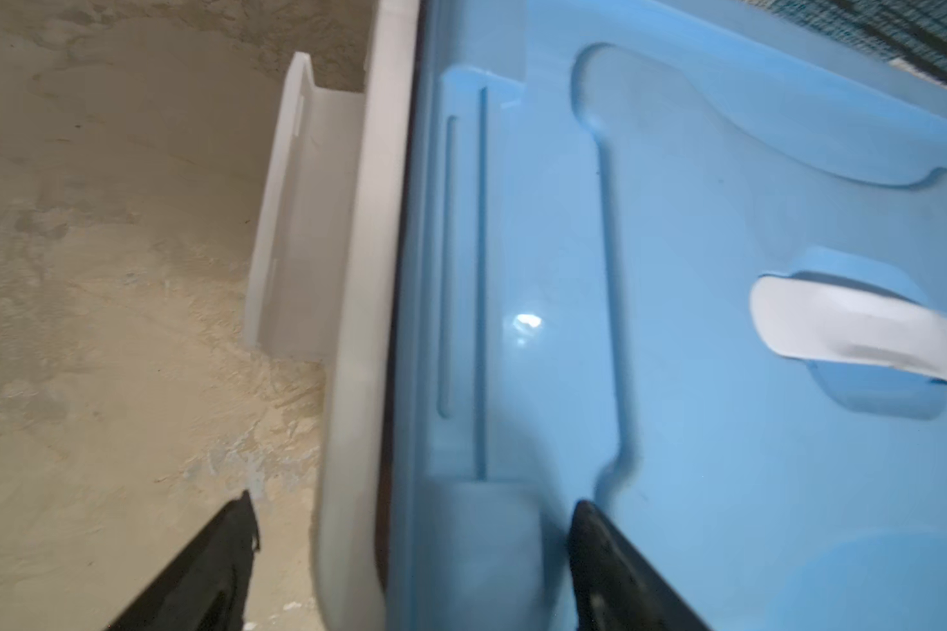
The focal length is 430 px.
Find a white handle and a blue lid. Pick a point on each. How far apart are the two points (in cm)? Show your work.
White handle: at (815, 321), depth ≈ 13.7 cm
Blue lid: at (656, 150), depth ≈ 13.5 cm
Difference across the image ≈ 7.2 cm
Depth difference = 13.7 - 13.5 = 0.2 cm
Straight-line distance = √(difference across the image² + depth difference²) = √(7.2² + 0.2²) = 7.2 cm
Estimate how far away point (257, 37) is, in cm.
31.5
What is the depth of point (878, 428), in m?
0.132
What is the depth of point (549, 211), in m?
0.120
